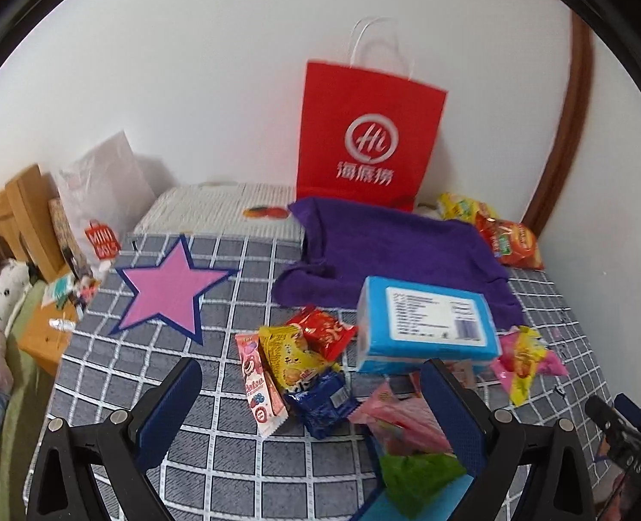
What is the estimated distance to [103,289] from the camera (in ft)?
0.906

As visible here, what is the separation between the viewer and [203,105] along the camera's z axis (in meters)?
0.428

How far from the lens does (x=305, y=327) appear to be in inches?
10.43

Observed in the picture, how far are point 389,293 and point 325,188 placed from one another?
0.841ft

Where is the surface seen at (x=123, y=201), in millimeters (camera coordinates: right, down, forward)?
(-385, -128, 404)

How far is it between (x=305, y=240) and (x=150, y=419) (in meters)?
0.312

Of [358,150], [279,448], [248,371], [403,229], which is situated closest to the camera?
[279,448]

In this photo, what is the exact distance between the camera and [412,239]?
44.8 cm

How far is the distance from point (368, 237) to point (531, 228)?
606 mm

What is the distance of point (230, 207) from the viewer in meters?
0.468

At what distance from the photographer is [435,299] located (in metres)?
0.264

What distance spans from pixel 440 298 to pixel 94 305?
0.434m

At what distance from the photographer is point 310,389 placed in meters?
0.212

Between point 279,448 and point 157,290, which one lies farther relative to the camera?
point 157,290

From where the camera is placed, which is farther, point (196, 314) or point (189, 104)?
point (189, 104)

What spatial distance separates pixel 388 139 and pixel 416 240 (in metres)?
0.182

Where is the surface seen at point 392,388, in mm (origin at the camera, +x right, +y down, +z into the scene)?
(75, 129, 239)

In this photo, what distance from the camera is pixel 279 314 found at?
29.6cm

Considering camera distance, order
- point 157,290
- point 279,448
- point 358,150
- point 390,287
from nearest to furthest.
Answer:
point 279,448, point 390,287, point 157,290, point 358,150

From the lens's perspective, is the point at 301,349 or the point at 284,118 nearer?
the point at 301,349

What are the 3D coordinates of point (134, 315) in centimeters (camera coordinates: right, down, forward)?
(-22.7, 6.2, 25.8)

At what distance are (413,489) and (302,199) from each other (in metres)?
0.425

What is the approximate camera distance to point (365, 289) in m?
0.272
